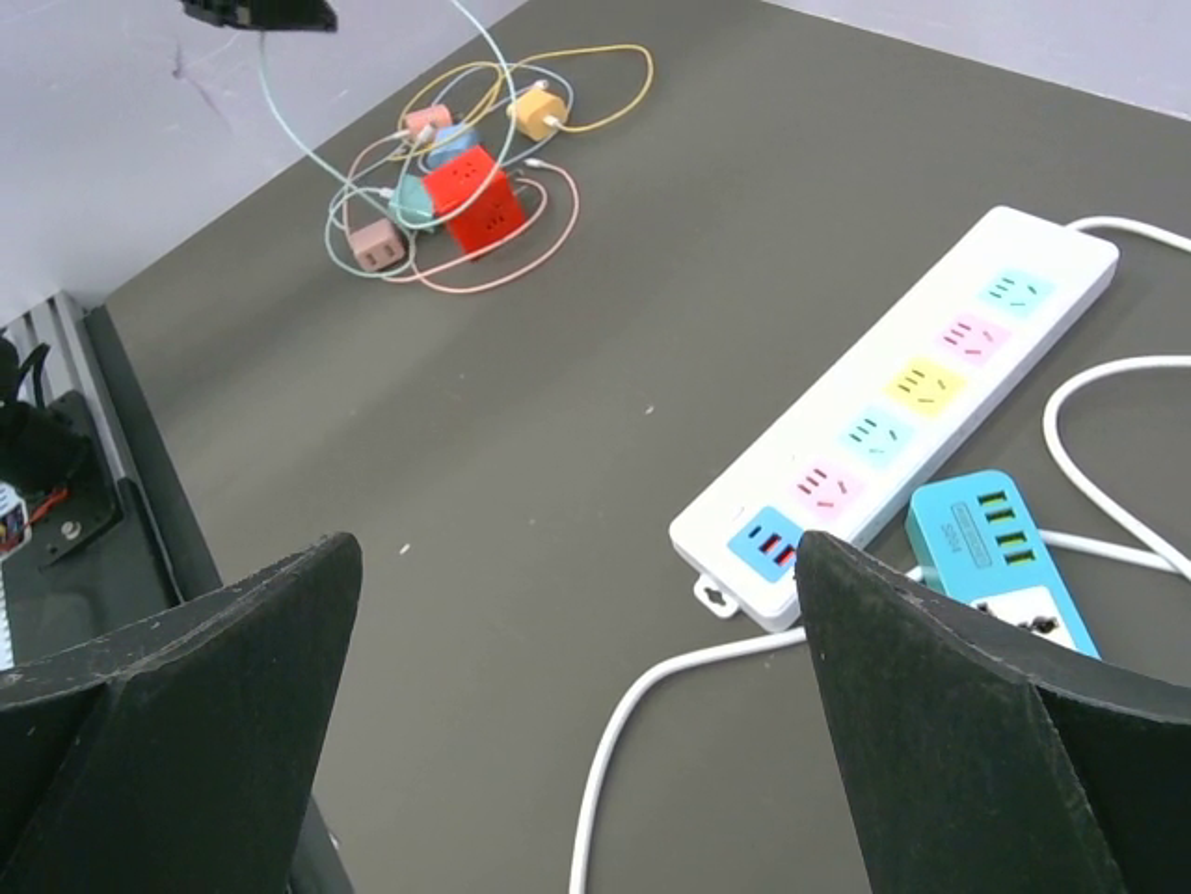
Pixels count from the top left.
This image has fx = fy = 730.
Find the true width of the white socket strip seen at (894, 421). I need it in centimeters. Leave out the unit.
Answer: 8.3
quick check: the white socket strip seen at (894, 421) or the worktop seen at (559, 466) closer to cam?
Answer: white socket strip
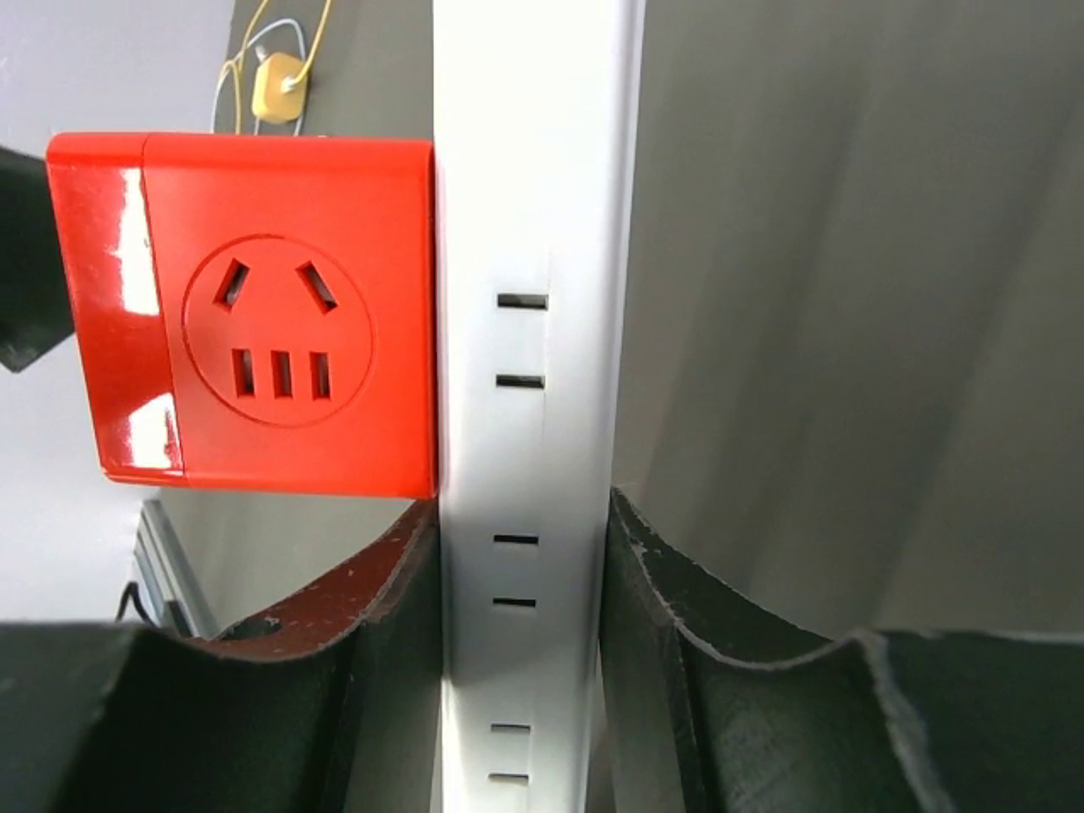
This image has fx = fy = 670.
Find the true width of the red plug seen at (273, 331). I need it in centimeters. Leave out the unit.
Answer: 5.7
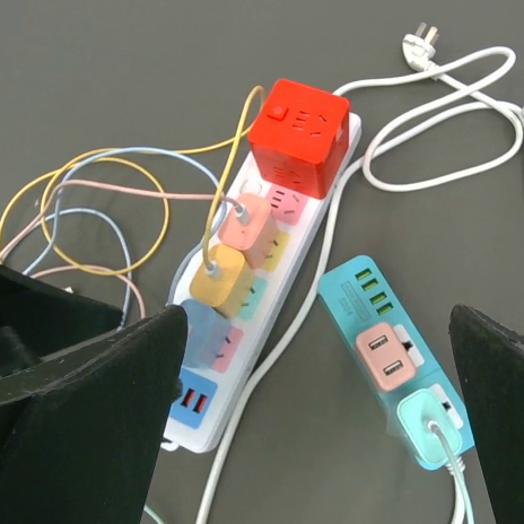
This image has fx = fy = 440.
Find the true width of the pink adapter seen at (382, 357). I need it in centimeters. Leave out the unit.
Answer: 2.6
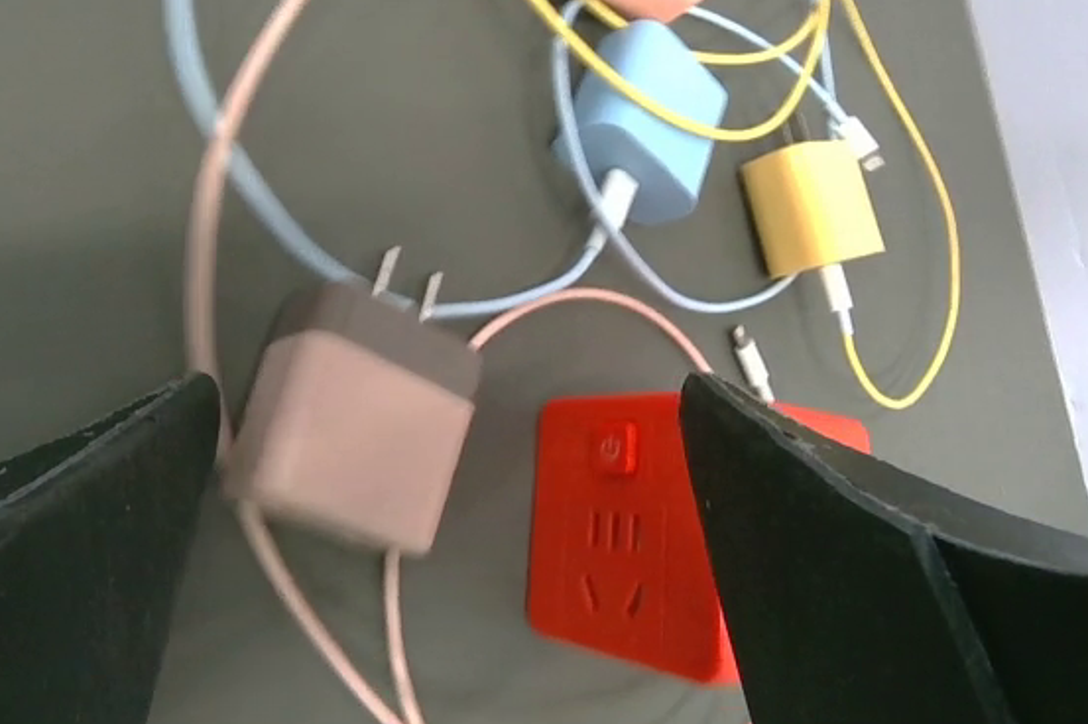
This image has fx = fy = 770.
Find the true width of the yellow charger seen at (807, 209). I need it in centimeters. Leave out the unit.
Answer: 4.2
